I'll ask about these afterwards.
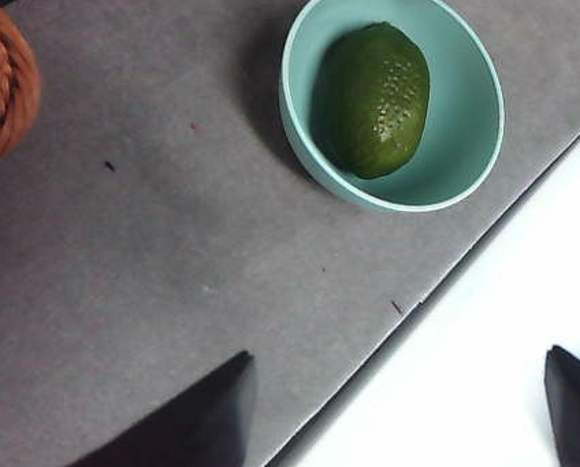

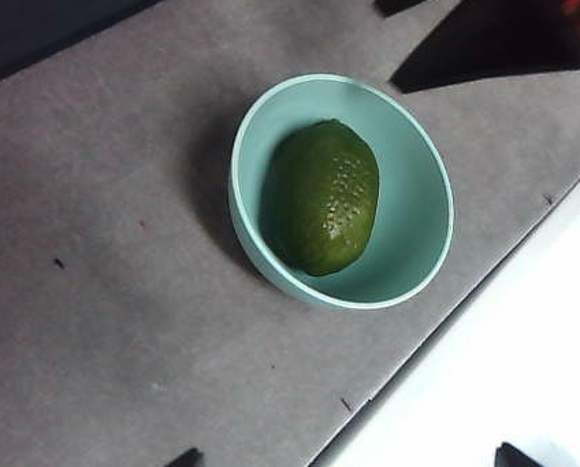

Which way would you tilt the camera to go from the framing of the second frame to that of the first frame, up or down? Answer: down
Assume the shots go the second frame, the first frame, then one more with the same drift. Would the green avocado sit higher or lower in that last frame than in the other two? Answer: higher
